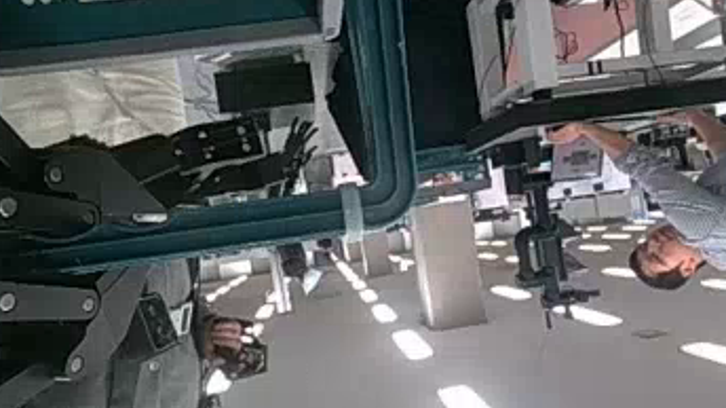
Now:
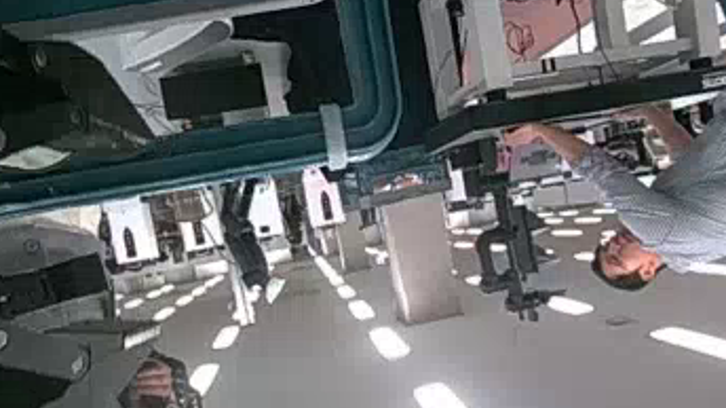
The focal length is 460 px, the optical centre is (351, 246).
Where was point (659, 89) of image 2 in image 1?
[706, 93]
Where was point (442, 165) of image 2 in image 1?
[482, 165]
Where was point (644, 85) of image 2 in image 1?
[691, 89]
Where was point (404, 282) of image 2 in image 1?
[429, 285]
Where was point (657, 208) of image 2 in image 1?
[702, 202]
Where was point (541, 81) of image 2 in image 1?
[586, 83]
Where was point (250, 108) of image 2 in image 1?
[296, 104]
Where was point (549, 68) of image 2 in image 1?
[596, 70]
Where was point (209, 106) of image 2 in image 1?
[259, 101]
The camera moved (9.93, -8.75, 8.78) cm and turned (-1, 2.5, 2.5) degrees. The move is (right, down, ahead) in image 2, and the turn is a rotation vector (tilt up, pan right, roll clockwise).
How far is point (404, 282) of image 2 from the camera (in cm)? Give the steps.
Same point in image 1: (429, 285)
Lens distortion: small
Corrected for the turn = (429, 285) rotated by (1, -2.5, -2.5) degrees = (410, 274)
Parallax in y = 274 − 282 = -8 px, too small to triangulate
Depth ≈ 631.7 cm
